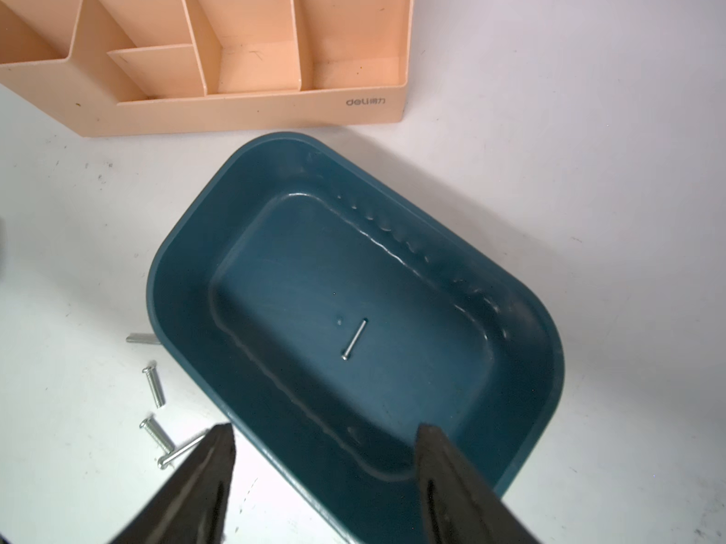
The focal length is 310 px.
Question: To aim at the peach slotted file organizer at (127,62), where should the TCP go, across and up or down? In cm, please. Positive means right and up.
Answer: [-16.2, +11.4]

Question: Compared with the jaws, is the screw at (148,372) on the left or the right?
Answer: left

Question: Tell me how much farther the gripper must advance to line up with the screw at (148,372). In cm, please.
Answer: 13.7

Question: What is the depth value of the peach slotted file organizer? In cm, please.
Answer: 26.0

